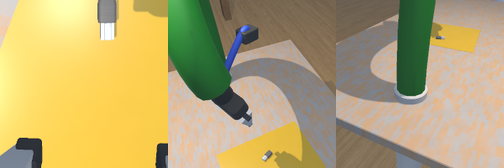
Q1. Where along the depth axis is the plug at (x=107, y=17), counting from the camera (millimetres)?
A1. 407 mm.

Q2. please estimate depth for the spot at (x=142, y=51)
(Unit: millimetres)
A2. 426 mm.

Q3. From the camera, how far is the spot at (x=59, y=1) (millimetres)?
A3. 413 mm.

